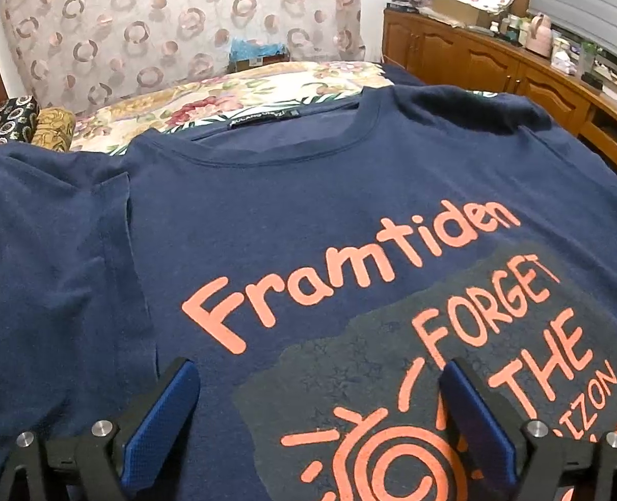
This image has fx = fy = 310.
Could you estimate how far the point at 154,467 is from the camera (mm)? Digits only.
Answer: 65
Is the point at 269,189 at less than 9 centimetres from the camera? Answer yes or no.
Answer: No.
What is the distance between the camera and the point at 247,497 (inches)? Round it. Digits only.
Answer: 3
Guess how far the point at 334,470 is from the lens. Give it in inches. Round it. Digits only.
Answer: 3
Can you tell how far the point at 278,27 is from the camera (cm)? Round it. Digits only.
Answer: 155
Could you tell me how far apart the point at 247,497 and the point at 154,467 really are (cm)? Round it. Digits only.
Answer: 3
